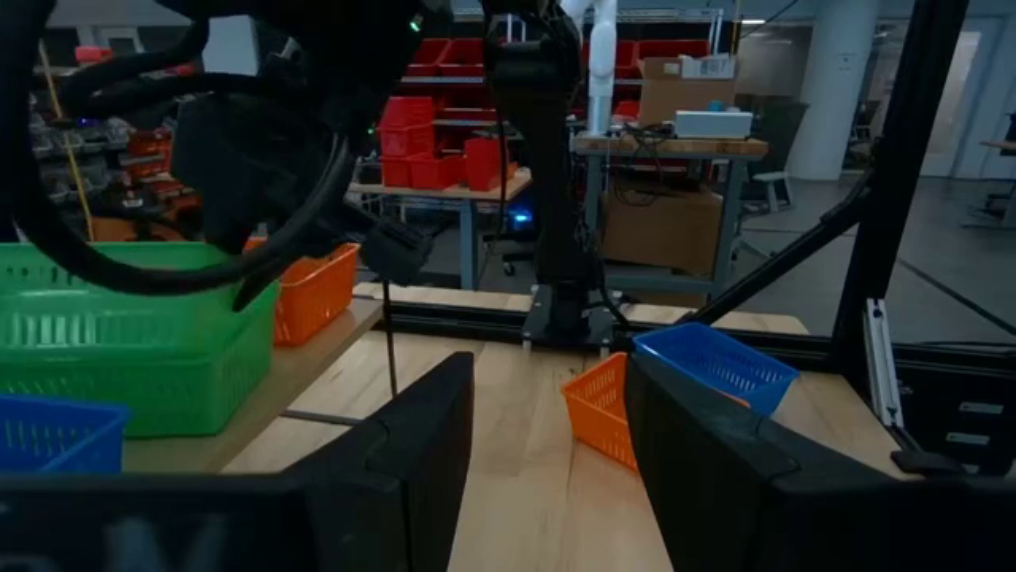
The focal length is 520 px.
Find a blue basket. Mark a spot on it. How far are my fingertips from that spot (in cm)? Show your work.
Where the fingertips would meet: pixel (558, 381), depth ~ 11.0 cm
Blue basket: pixel (696, 350), depth ~ 66.6 cm
Ahead = object depth - fingertip depth = 66.6 - 11.0 = 55.6 cm
Right of the fingertips ~ 23.0 cm
Down from the fingertips ~ 5.8 cm
Total distance = sqrt(ahead**2 + right**2 + down**2) = sqrt(55.6**2 + 23.0**2 + 5.8**2) = 60.4 cm
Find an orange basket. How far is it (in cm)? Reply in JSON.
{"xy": [315, 293], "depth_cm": 41.9}
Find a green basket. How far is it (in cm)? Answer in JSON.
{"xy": [167, 356], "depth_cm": 27.8}
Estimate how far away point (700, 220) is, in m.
2.479
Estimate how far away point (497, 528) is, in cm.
43.7
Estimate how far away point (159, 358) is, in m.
0.277
